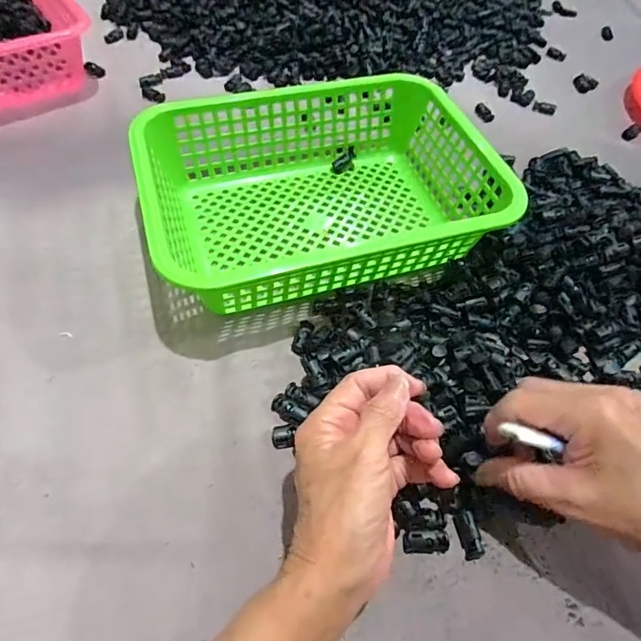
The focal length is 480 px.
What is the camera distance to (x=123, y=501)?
31.2cm

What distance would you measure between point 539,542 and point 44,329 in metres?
0.391

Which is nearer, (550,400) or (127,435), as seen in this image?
(550,400)

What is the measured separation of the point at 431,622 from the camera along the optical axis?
0.287 metres

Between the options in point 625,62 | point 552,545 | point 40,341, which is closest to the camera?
point 552,545

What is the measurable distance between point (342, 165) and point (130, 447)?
1.145ft

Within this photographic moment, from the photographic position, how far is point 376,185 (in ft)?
1.649

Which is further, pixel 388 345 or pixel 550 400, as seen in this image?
pixel 388 345

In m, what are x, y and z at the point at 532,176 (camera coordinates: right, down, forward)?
(0.232, -0.158, 0.524)

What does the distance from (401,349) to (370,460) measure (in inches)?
5.11

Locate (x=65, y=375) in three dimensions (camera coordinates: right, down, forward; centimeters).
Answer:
(-19.0, 4.1, 35.8)

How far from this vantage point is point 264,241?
445 millimetres

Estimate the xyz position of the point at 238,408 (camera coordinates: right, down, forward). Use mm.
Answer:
(-60, 64, 351)

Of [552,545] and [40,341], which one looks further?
[40,341]

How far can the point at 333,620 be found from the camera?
22.4cm

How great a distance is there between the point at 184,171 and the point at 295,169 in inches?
4.56

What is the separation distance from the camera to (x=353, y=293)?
0.406 meters

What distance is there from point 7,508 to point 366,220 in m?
0.365

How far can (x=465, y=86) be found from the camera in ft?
2.070

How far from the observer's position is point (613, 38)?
764 millimetres

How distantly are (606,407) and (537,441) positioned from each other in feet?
0.131

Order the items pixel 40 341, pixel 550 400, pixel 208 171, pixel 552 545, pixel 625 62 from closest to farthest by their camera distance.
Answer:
1. pixel 550 400
2. pixel 552 545
3. pixel 40 341
4. pixel 208 171
5. pixel 625 62

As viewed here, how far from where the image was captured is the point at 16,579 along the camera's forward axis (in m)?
0.281
